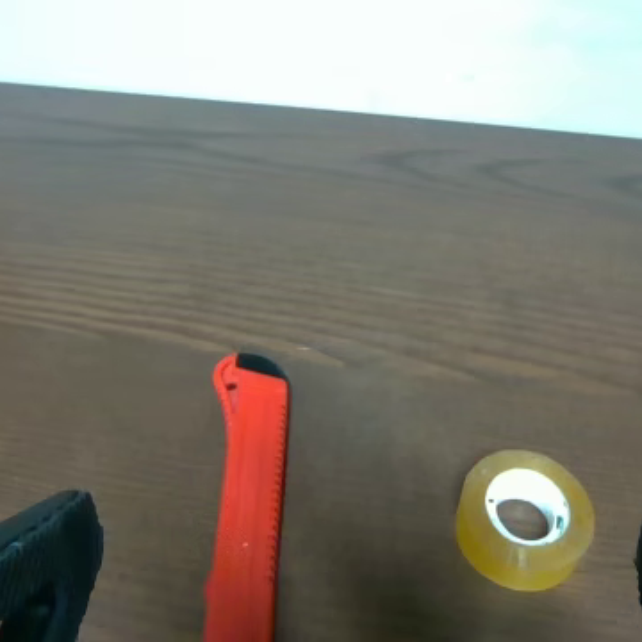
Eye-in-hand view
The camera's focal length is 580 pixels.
[request] If this photo were mirrored horizontally, which would appear on the right, the yellow tape roll or the red box cutter?
[reply] the red box cutter
[request] If the yellow tape roll is the target, which direction of camera turn would correct the aim, right or left?
[reply] right
[request] Which side of the photo, top or bottom, should a crop start from so that the red box cutter disappears before the yellow tape roll?
[reply] top
[request] To bring the red box cutter within the gripper's grasp, should the gripper travel toward the camera image's right side?
[reply] no
[request] If detections are sorted by top-left-origin y in ascending order, which comes first, the yellow tape roll or the red box cutter?
[reply] the red box cutter
